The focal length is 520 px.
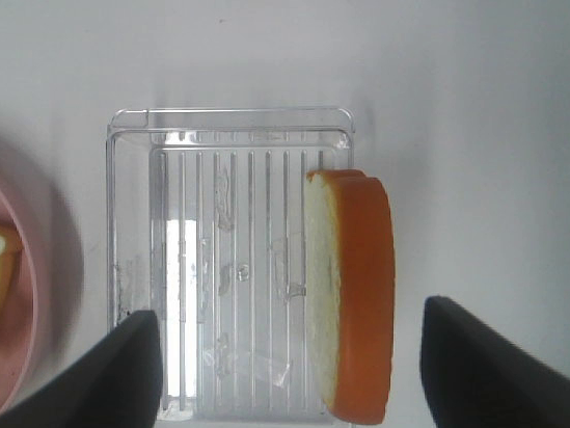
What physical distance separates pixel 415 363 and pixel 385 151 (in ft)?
0.42

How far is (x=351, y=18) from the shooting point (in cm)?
30.7

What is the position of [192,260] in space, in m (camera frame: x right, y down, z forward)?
(-0.057, 0.029, 0.322)

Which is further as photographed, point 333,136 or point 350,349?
point 333,136

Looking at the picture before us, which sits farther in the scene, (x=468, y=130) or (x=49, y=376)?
(x=49, y=376)

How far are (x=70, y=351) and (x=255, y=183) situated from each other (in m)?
0.16

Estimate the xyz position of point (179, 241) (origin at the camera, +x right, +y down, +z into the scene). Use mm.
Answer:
(-66, 17, 322)

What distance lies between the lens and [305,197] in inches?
12.04

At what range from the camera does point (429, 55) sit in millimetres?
304

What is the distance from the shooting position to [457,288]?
1.020ft

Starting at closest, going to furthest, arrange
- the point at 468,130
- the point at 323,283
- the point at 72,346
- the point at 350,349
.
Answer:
the point at 350,349 < the point at 323,283 < the point at 468,130 < the point at 72,346

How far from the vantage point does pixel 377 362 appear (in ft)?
0.59

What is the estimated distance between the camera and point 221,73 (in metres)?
0.31

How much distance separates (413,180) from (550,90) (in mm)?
91

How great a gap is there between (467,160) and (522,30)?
0.08 metres

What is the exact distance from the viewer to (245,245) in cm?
31.9

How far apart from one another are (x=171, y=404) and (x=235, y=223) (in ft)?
0.39

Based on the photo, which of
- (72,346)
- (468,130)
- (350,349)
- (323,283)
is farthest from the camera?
(72,346)

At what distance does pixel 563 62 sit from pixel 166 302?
273 millimetres

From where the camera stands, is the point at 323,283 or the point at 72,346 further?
the point at 72,346

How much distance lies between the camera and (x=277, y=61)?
12.24 inches

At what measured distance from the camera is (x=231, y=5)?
310mm

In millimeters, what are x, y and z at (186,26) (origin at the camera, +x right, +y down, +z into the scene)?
(-60, -113, 313)
